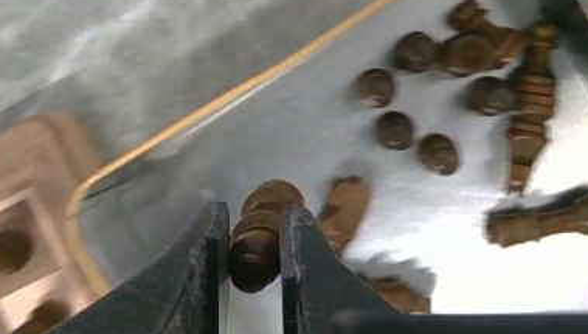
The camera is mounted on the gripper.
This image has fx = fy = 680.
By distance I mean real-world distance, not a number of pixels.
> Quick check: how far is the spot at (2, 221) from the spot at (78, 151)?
The real-world distance between the spot at (2, 221) and the spot at (78, 151) is approximately 39 millimetres.
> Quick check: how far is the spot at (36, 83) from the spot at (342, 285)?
The real-world distance between the spot at (36, 83) and the spot at (342, 285) is approximately 217 millimetres.
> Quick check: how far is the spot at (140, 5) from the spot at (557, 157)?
The real-world distance between the spot at (140, 5) and the spot at (557, 157) is approximately 175 millimetres.
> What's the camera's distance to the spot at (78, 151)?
From the viewpoint of this photo, the spot at (78, 151) is 259 millimetres away.
